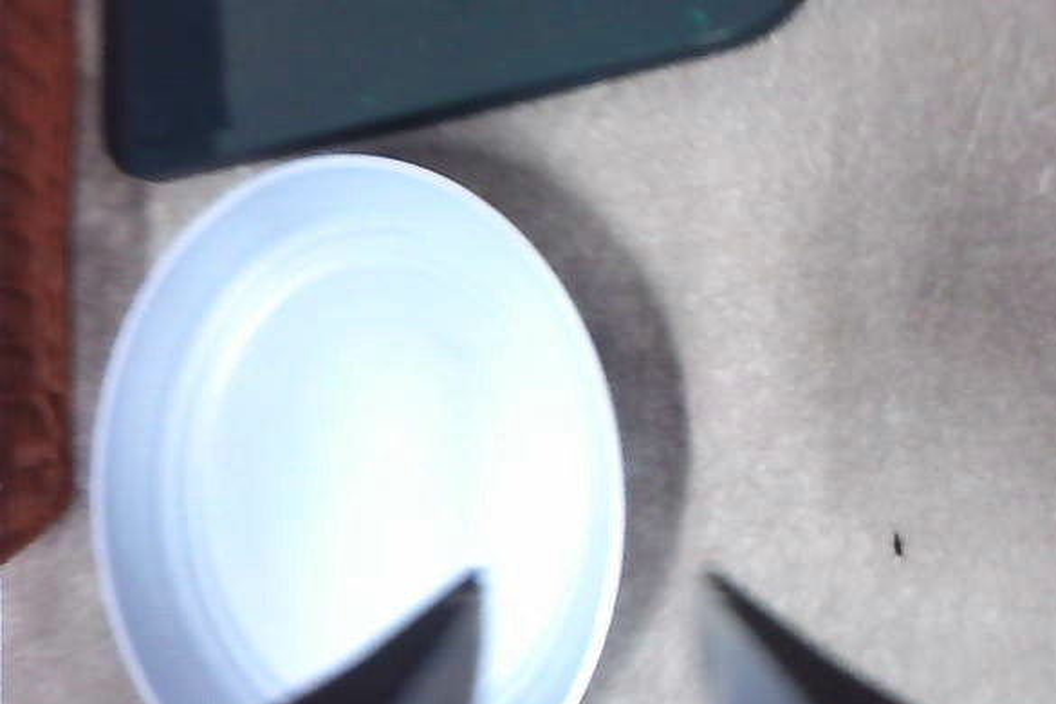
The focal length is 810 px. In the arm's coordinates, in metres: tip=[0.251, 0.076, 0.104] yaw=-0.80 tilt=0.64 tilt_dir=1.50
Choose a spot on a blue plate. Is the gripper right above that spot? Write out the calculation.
Blue plate: at (345, 470)
Spot straight below the gripper: (757, 577)
Gap right in the picture: about -0.135 m
Gap up in the picture: about 0.028 m
Picture right, in the arm's axes = (cos(yaw), sin(yaw)) = (cos(-0.80), sin(-0.80)) = (0.697, -0.717)
Picture up, in the arm's axes = (-sin(yaw), cos(yaw)) = (0.717, 0.697)
Move = gap right * picture right + gap up * picture up = -0.135 * (0.697, -0.717) + 0.028 * (0.717, 0.697) = (-0.074, 0.116) m
New position = tip + move = (0.251, 0.076) + (-0.074, 0.116) = (0.177, 0.192) m
Length of the move = sqrt((-0.074)^2 + 0.116^2) = 0.138 m
Lined up (within 0.02 m)? 0.138 >= 0.02, so no
